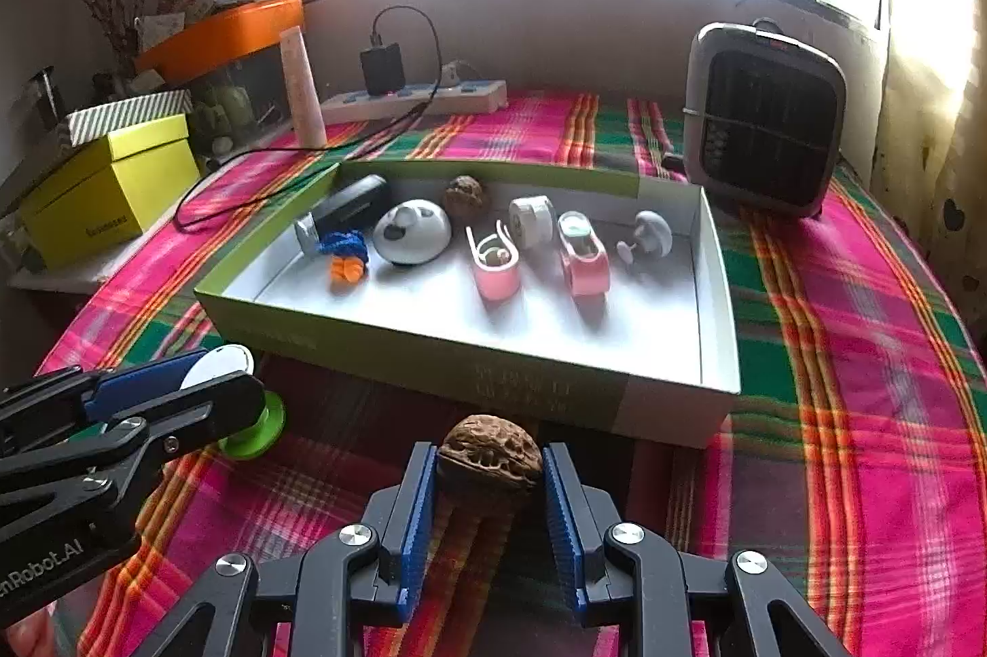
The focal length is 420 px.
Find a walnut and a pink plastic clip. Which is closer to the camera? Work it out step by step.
Walnut: pixel (486, 463), depth ~ 10.8 cm
Pink plastic clip: pixel (494, 254), depth ~ 20.5 cm
Comparison: 10.8 < 20.5
Closer to the camera: walnut
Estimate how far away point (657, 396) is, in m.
0.12
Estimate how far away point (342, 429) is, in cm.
15.9
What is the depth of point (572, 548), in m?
0.08
